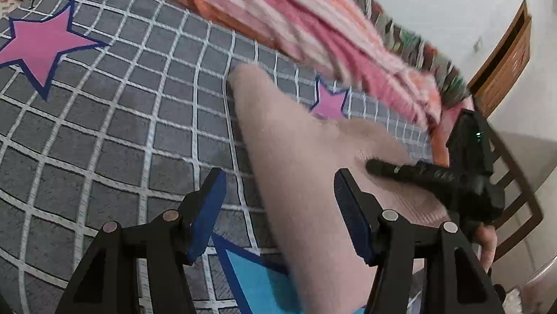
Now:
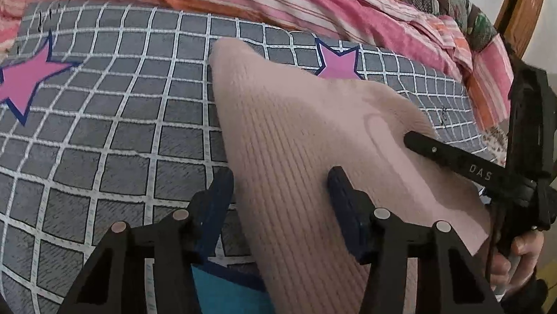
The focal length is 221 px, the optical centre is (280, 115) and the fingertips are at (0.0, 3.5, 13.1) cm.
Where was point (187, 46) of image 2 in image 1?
[211, 58]
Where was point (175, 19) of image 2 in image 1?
[205, 29]
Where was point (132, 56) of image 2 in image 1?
[159, 53]
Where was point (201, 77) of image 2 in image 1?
[221, 92]
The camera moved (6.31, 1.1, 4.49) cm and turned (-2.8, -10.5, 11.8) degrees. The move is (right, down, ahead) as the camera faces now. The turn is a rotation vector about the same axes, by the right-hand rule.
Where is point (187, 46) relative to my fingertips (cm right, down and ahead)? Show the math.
In image 1: (211, 58)
Lens distortion: too large to triangulate
Depth ≈ 25.9 cm
Right of the camera ≈ -12.2 cm
Down from the camera ≈ -9.0 cm
Offset = (right, down, depth) - fingertips = (-12.2, -9.0, 25.9) - (0.0, 3.5, 13.1) = (-12.2, -12.5, 12.8) cm
Would the fingertips close on that exact spot? no
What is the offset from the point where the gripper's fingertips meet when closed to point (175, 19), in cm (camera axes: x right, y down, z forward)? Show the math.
In image 1: (205, 29)
Lens distortion: too large to triangulate
Depth ≈ 25.9 cm
Right of the camera ≈ -14.5 cm
Down from the camera ≈ -13.2 cm
Offset = (right, down, depth) - fingertips = (-14.5, -13.2, 25.9) - (0.0, 3.5, 13.1) = (-14.5, -16.7, 12.8) cm
Would the fingertips close on that exact spot? no
